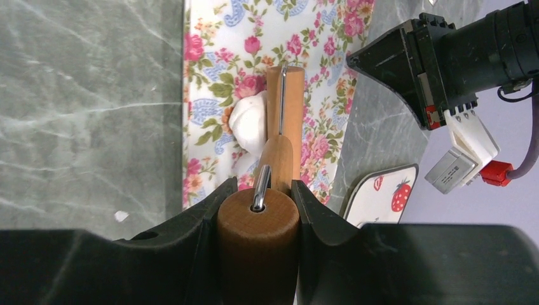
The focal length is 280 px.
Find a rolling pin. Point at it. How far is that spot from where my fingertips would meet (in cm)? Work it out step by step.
Where the fingertips would meet: at (263, 185), depth: about 14.9 cm
Rolling pin: at (257, 214), depth: about 10.0 cm
Ahead = object depth - fingertip depth = 10.0 - 14.9 = -4.9 cm
Right of the fingertips: about -0.1 cm
Down from the fingertips: about 0.4 cm
Straight-line distance = sqrt(ahead^2 + right^2 + down^2) = sqrt((-4.9)^2 + (-0.1)^2 + 0.4^2) = 4.9 cm
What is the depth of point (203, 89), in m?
0.220
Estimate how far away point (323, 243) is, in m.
0.061
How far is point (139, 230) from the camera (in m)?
0.230
